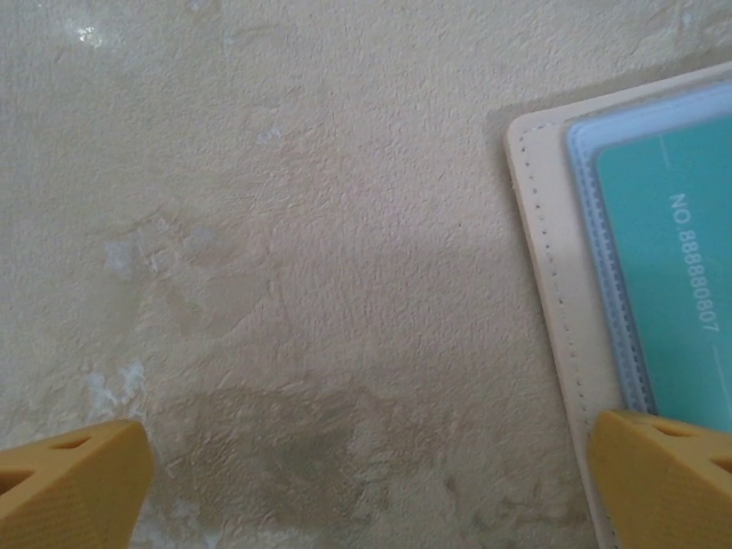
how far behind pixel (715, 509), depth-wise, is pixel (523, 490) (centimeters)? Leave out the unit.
3.6
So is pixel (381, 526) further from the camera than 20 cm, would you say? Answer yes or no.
no
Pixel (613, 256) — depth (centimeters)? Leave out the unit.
9.6
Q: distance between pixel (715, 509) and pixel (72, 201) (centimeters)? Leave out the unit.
13.3
